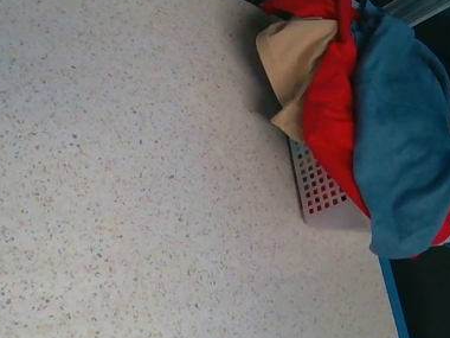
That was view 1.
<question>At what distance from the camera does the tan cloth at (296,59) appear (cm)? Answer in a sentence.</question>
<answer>The estimated depth of the tan cloth at (296,59) from the camera is 56 cm.</answer>
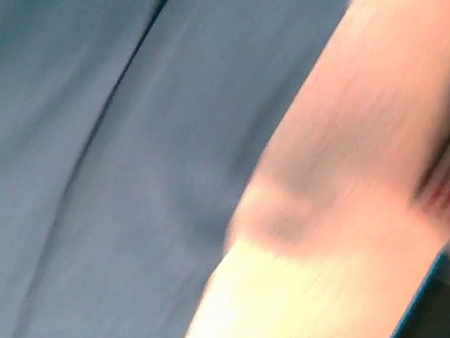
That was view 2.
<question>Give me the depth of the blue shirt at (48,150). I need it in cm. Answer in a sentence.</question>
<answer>From the viewpoint of this photo, the blue shirt at (48,150) is 20 cm away.</answer>
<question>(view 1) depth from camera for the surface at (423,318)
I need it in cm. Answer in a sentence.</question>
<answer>The camera sees the surface at (423,318) at a depth of 71 cm.</answer>
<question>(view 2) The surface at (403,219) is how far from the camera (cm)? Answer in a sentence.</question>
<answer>The surface at (403,219) sits 50 cm from the camera.</answer>
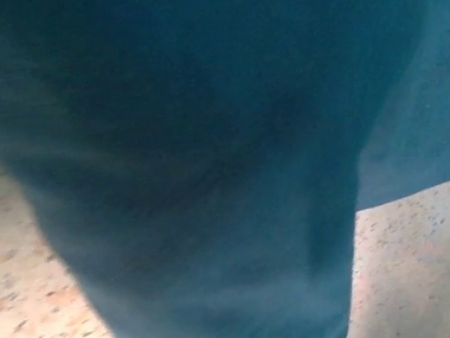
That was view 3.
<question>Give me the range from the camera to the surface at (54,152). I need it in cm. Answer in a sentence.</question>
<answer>The distance from the camera to the surface at (54,152) is 7 cm.</answer>
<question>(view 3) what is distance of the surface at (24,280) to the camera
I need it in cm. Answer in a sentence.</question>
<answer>The picture puts the surface at (24,280) at a depth of 12 cm.</answer>
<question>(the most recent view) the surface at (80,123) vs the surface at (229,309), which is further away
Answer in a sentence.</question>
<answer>Of the surface at (80,123) and the surface at (229,309), the camera is farther from the surface at (229,309).</answer>
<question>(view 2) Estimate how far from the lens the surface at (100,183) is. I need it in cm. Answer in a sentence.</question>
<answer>The distance from the camera to the surface at (100,183) is 22 cm.</answer>
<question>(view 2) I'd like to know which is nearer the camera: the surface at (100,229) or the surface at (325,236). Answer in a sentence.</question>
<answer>Comparing the surface at (100,229) and the surface at (325,236), the smaller distance from the camera belongs to the surface at (100,229).</answer>
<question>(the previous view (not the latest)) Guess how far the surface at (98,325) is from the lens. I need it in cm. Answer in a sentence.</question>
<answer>The surface at (98,325) sits 25 cm from the camera.</answer>
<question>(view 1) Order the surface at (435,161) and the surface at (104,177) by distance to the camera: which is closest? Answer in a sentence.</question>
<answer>Comparing the surface at (435,161) with the surface at (104,177), the nearer to the camera is the surface at (104,177).</answer>
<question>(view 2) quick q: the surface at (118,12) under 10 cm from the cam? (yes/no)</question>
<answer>No.</answer>
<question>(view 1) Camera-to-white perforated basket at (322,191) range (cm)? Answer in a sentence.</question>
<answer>The z-distance from the camera to the white perforated basket at (322,191) is 57 cm.</answer>
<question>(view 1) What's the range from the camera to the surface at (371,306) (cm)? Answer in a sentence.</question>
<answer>The z-distance from the camera to the surface at (371,306) is 66 cm.</answer>
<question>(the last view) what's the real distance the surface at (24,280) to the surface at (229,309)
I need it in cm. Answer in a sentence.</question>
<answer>The distance of the surface at (24,280) from the surface at (229,309) is about 6 cm.</answer>
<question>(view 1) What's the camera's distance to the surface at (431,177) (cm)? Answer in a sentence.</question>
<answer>The camera is separated from the surface at (431,177) by 52 cm.</answer>
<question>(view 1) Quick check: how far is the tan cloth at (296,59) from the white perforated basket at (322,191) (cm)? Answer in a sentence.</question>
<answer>Between the tan cloth at (296,59) and the white perforated basket at (322,191), the distance is 16 cm.</answer>
